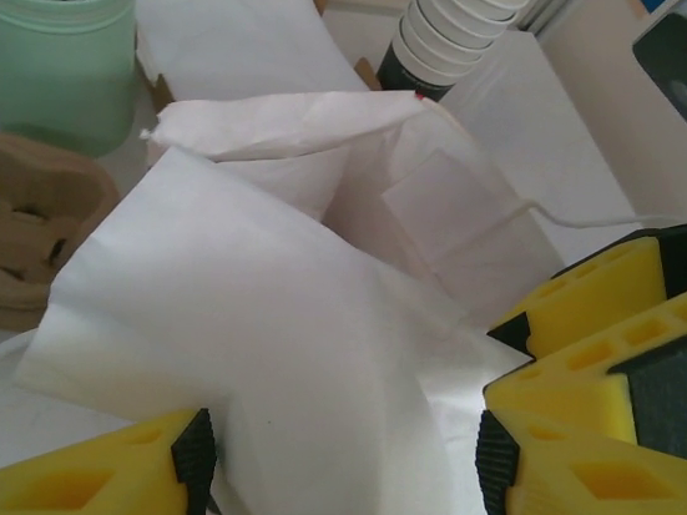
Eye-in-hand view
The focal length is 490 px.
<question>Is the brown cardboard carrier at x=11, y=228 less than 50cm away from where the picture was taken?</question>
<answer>yes</answer>
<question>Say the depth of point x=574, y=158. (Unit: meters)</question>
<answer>0.673m from the camera.</answer>
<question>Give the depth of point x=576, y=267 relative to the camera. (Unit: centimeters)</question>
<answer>17.6cm from the camera.</answer>
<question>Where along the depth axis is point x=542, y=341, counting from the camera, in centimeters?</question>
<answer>The depth is 16.5cm.</answer>
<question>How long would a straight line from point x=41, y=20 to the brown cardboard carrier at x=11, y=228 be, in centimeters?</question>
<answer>I get 12.9cm.</answer>
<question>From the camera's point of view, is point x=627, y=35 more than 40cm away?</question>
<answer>yes</answer>
